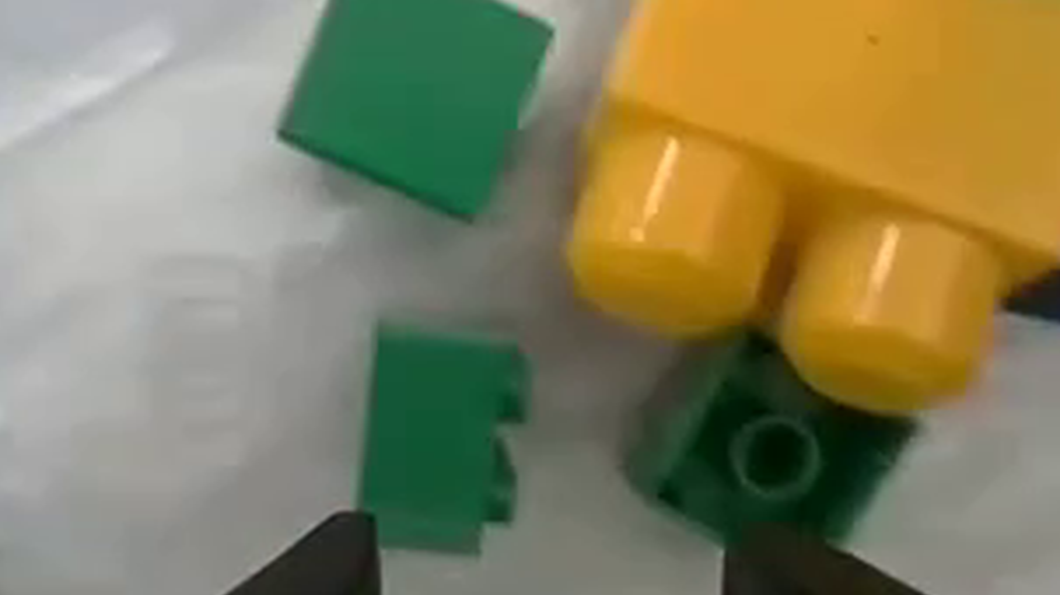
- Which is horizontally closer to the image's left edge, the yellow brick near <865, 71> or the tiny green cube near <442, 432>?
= the tiny green cube
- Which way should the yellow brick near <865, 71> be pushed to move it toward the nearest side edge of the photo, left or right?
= right
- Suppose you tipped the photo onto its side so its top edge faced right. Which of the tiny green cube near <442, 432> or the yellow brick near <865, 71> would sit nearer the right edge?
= the yellow brick
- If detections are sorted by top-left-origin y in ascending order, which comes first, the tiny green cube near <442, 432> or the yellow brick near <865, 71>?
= the yellow brick
